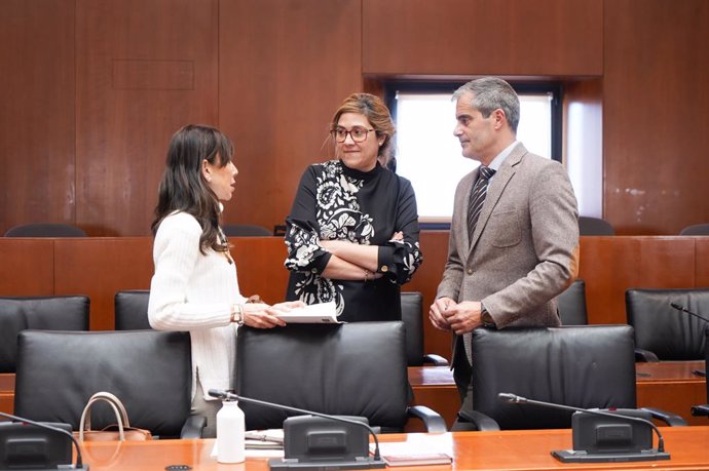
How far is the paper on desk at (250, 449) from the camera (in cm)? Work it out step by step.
Edges: (210, 449), (282, 448)
Real size ≈ 17.5 cm
Apparent size = √((282 - 210)² + (449 - 448)²) = 72 px
Focal length ≈ 900 px
Distance from the camera = focal length × real size / apparent size = 900 × 17.5 / 72 = 218.8 cm
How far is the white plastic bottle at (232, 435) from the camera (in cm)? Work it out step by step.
Edges: (230, 400), (230, 463)
Real size ≈ 14.9 cm
Apparent size = 463 - 400 = 63 px
Distance from the camera = focal length × real size / apparent size = 900 × 14.9 / 63 = 212.9 cm
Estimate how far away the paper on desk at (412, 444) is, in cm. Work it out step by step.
Edges: (379, 444), (454, 444)
Real size ≈ 19.0 cm
Apparent size = 454 - 379 = 75 px
Distance from the camera = focal length × real size / apparent size = 900 × 19.0 / 75 = 228.0 cm
